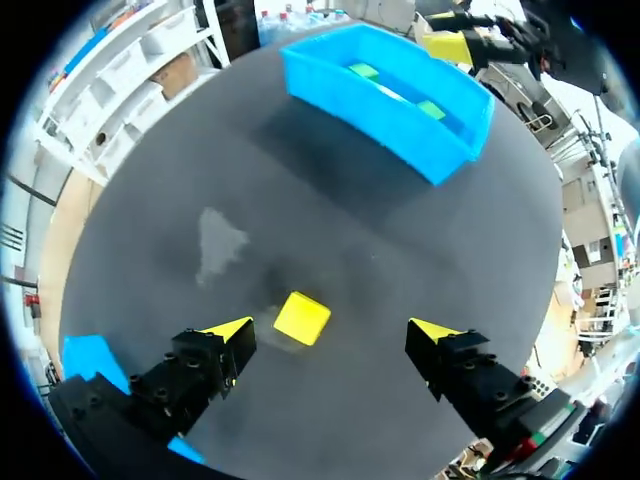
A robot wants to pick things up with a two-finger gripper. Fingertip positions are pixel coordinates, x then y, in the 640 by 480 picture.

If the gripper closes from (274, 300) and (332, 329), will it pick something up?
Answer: Yes

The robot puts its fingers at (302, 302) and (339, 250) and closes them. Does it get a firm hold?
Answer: No

